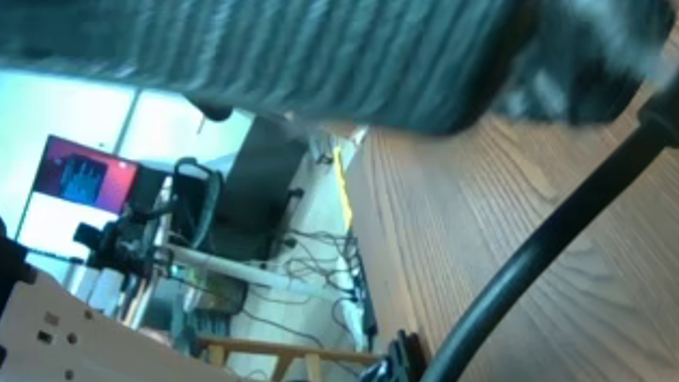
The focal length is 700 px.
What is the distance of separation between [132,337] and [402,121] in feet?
1.29

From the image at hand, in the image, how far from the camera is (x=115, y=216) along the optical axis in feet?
10.24

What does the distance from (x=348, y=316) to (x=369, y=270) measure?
95.60 inches

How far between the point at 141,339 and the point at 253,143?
14.599 feet

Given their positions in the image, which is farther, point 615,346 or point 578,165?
point 578,165

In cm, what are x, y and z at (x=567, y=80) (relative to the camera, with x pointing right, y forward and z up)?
(2.3, 6.8, 1.1)

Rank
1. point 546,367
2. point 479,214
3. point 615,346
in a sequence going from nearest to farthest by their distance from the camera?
point 615,346 < point 546,367 < point 479,214

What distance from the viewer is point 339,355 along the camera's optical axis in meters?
2.79

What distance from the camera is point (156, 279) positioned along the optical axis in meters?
2.86

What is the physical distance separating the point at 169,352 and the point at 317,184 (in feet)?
13.00

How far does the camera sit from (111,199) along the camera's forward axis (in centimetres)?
319.5

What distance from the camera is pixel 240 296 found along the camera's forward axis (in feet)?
15.13

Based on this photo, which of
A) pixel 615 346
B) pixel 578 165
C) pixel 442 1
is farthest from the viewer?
pixel 578 165

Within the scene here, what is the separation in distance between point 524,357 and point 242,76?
493mm

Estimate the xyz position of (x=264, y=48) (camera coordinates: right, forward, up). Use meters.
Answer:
(-0.005, 0.051, 0.010)

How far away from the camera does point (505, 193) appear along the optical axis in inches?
23.91

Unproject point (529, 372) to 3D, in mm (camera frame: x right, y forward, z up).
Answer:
(138, 494, -132)

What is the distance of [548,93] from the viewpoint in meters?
0.07

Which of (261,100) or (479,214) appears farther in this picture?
(479,214)

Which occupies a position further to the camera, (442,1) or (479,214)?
(479,214)

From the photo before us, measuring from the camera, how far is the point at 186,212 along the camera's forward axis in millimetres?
4623

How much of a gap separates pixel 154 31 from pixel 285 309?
4093 mm

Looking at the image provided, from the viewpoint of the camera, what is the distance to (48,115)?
464.2cm
